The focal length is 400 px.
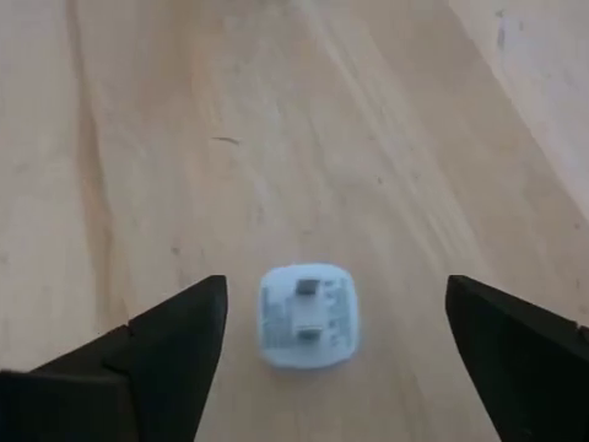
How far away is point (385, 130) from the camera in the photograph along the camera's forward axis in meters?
0.179

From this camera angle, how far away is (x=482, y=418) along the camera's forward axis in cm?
13.6

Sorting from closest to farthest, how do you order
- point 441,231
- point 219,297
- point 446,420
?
point 219,297
point 446,420
point 441,231

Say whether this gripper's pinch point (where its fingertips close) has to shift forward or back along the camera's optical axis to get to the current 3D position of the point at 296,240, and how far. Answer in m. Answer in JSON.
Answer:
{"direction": "forward", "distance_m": 0.050}

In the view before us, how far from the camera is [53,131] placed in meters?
0.177

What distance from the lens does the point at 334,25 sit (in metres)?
0.202

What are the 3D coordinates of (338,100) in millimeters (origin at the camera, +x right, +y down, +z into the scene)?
(20, -56, 185)

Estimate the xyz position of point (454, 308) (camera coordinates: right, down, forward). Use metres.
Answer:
(0.041, 0.023, 0.102)

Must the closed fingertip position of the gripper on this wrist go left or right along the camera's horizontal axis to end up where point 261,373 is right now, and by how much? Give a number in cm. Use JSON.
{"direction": "left", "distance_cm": 2.3}

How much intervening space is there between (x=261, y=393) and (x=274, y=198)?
0.075 m

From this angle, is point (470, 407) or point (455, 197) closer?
point (470, 407)

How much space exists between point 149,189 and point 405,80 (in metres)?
0.128

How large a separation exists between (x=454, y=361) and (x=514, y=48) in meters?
0.157

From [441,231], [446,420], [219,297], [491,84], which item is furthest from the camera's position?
[491,84]

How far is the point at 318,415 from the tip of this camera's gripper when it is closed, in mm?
55

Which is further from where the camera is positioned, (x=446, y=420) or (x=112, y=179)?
(x=112, y=179)

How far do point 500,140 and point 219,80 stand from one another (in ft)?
0.434

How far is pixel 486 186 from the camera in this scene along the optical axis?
169 millimetres

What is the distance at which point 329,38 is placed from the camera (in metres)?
0.199

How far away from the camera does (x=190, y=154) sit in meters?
0.174

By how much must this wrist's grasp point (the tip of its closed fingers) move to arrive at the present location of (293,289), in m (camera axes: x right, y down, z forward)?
(-0.012, 0.002, 0.011)

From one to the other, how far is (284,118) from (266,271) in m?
0.072

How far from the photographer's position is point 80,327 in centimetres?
14.6

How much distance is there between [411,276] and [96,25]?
19.5cm

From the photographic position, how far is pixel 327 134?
0.584 feet

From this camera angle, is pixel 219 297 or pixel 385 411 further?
pixel 385 411

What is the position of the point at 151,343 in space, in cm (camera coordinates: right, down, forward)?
(-2.4, 2.1, 6.7)
